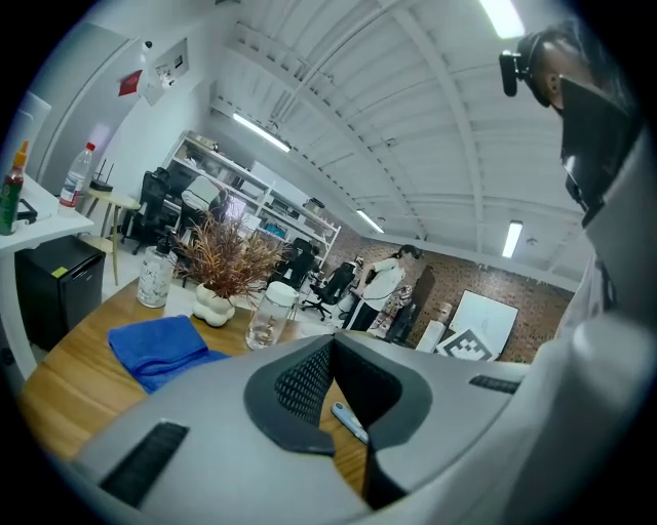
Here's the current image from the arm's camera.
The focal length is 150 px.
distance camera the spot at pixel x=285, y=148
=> 2.20 m
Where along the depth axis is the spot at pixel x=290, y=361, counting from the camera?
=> 0.07 m
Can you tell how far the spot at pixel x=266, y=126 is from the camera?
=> 2.30 m
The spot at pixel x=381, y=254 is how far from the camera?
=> 4.54 m
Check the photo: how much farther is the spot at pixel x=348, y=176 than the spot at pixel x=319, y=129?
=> 1.02 m
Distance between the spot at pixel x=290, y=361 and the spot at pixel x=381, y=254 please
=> 4.75 m
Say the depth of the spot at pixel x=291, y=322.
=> 0.53 m
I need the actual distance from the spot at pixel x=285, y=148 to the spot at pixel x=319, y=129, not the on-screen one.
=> 0.63 m
